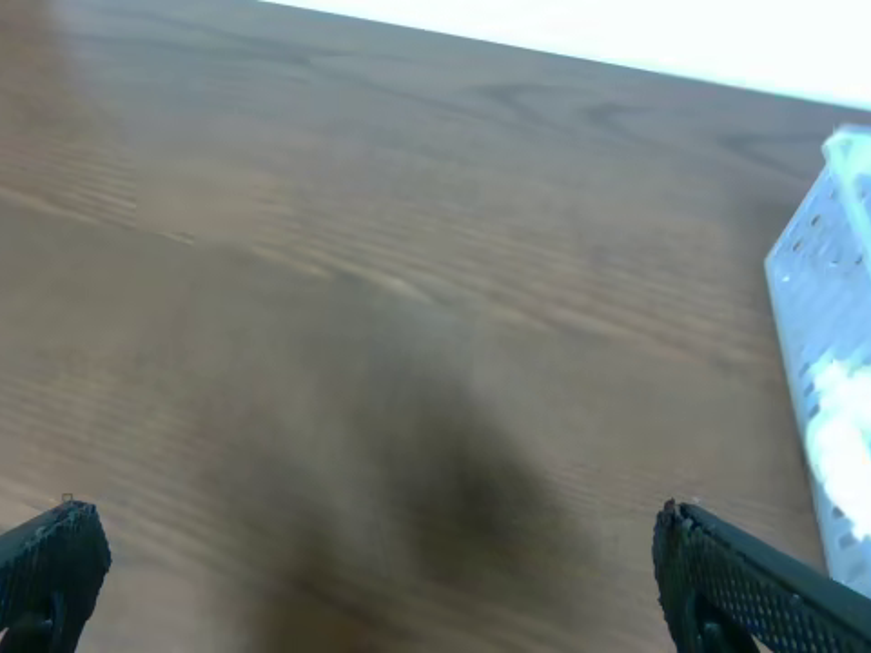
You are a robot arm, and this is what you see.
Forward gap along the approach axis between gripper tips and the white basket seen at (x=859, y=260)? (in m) 0.196 metres
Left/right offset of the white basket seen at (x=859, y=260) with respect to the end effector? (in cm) 23.4 centimetres right
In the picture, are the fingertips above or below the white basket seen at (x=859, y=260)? below
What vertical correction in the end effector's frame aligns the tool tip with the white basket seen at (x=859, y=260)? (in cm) 2.2 centimetres down
